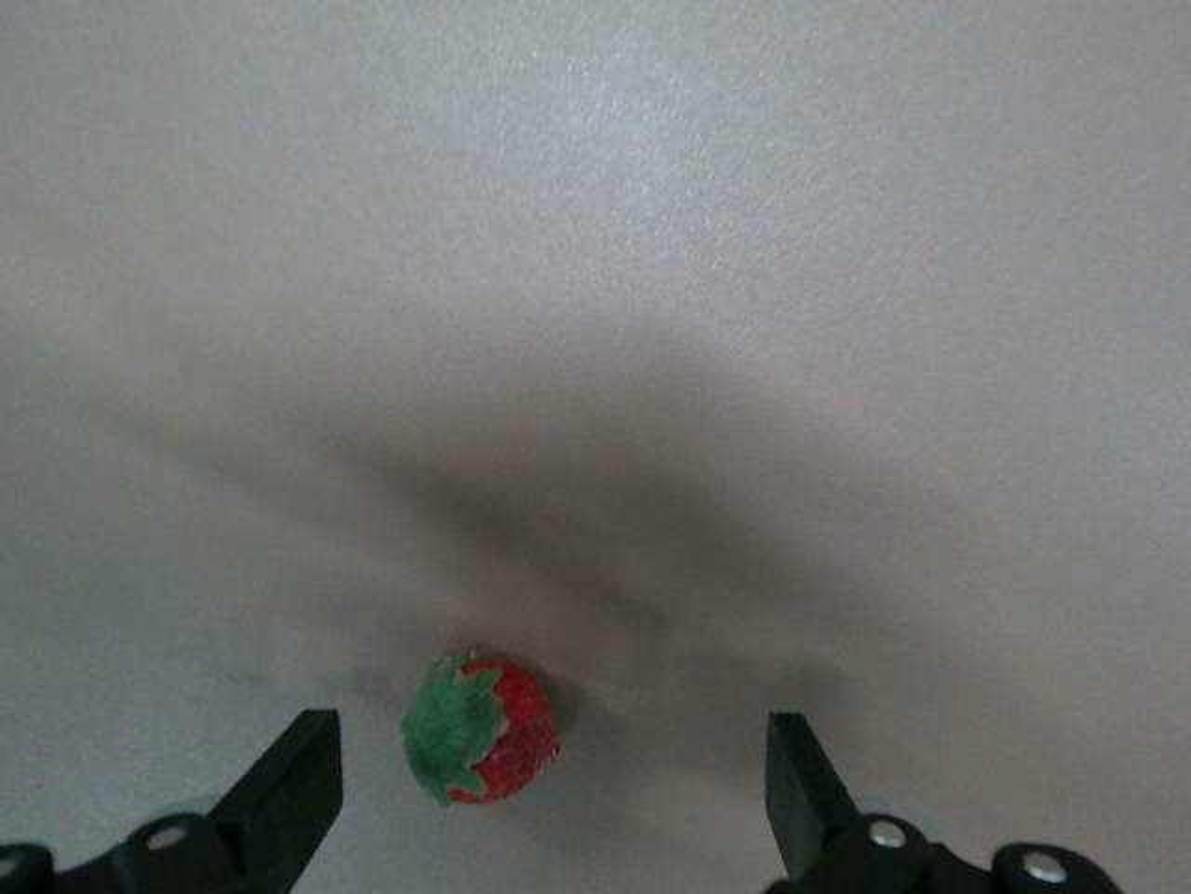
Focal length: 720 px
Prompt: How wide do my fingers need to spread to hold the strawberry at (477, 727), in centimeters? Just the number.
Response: 3.3

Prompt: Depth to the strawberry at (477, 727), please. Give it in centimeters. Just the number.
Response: 15.3

